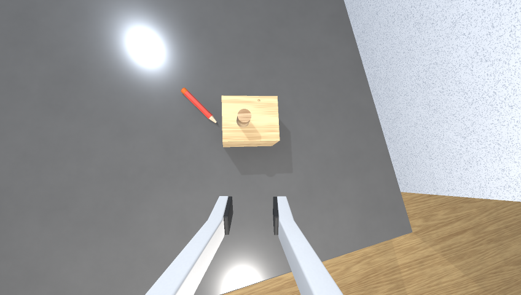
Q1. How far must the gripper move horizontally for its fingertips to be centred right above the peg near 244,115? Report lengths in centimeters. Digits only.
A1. 9.8

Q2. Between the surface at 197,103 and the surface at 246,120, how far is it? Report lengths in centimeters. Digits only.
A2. 12.5

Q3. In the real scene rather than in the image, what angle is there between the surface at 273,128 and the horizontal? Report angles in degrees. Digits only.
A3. 0

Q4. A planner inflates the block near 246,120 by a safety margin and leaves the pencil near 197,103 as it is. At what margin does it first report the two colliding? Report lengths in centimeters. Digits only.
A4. 0.7

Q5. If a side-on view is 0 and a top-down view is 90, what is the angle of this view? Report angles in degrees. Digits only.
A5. 79

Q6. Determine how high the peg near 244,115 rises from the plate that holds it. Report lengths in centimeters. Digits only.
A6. 3.3

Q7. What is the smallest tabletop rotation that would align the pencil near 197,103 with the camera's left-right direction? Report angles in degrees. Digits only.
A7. 44

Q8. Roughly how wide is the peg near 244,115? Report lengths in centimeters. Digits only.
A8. 1.9

